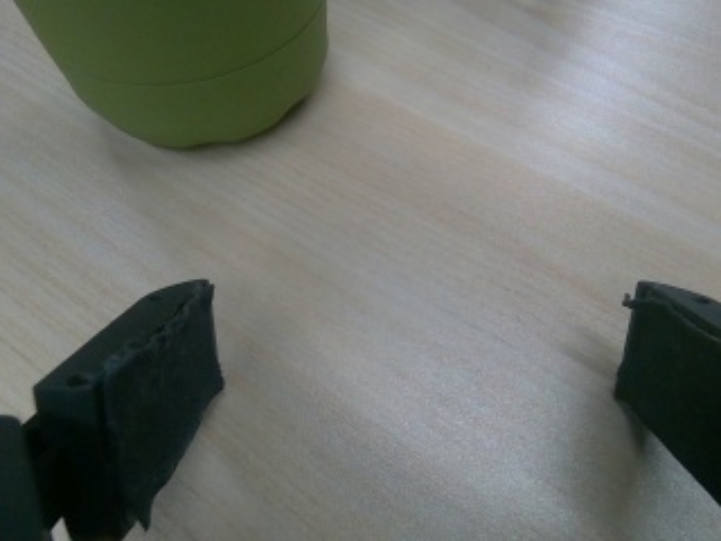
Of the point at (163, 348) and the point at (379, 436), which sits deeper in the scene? The point at (379, 436).
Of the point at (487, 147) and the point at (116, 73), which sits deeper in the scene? The point at (487, 147).
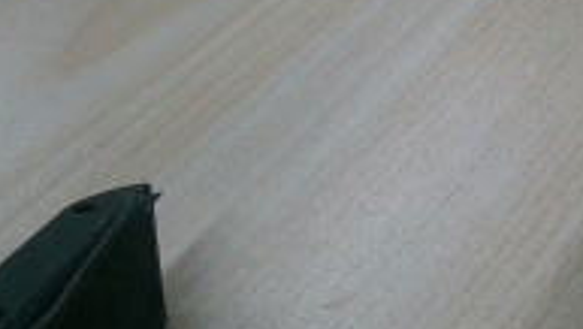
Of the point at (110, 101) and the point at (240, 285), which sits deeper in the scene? The point at (110, 101).
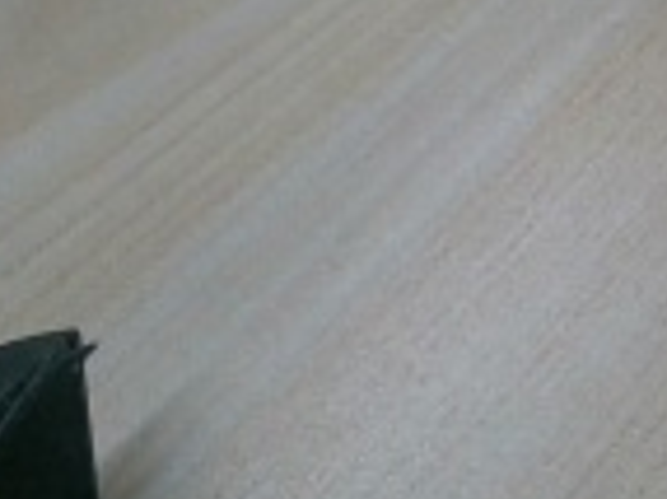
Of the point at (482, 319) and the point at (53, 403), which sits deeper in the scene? The point at (482, 319).
